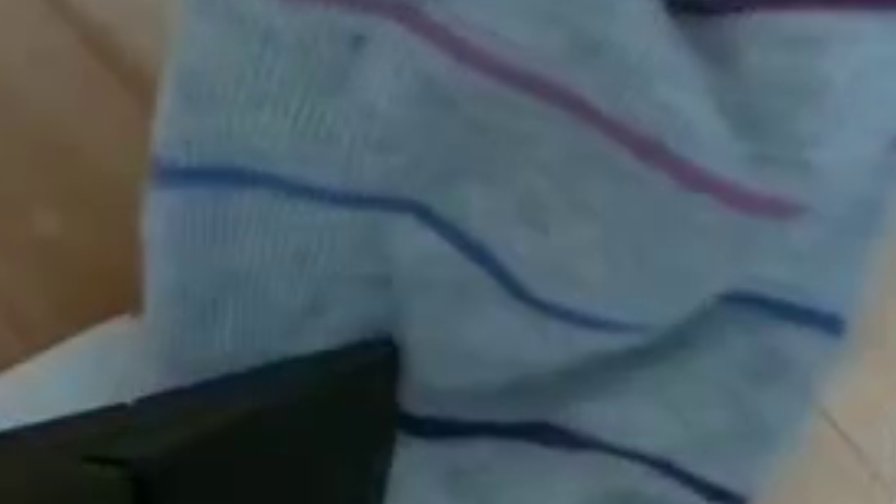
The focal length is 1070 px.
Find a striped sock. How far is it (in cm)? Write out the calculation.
Location: (488, 175)
Edge pixels: (159, 135), (867, 260)
Size in pixels = √((867 − 159)² + (260 − 135)²) = 719 px
Actual size ≈ 7.1 cm
Distance from the camera = focal length × actual size ÷ size in pixels = 1070 × 7.1 ÷ 719 = 10.6 cm
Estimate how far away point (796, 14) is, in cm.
10.2
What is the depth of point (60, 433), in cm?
7.0
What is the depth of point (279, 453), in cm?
8.0
